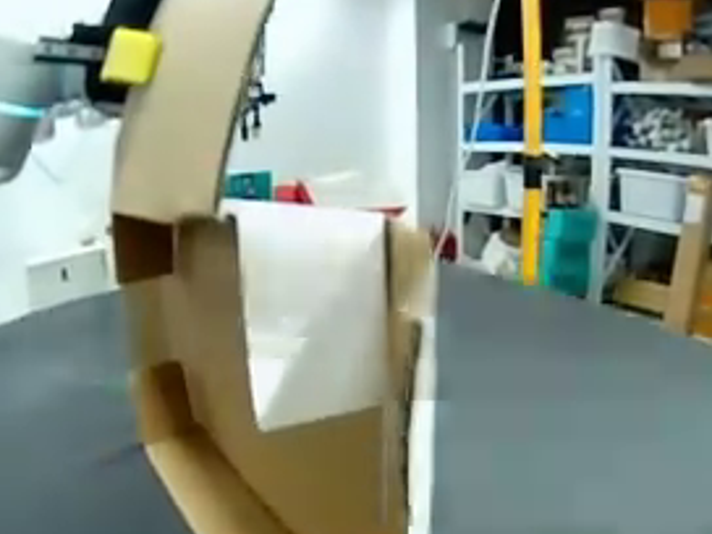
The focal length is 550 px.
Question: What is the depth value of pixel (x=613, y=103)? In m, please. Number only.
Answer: 2.7

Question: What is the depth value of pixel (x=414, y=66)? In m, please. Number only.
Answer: 3.6

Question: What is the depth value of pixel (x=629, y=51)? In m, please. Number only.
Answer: 2.5

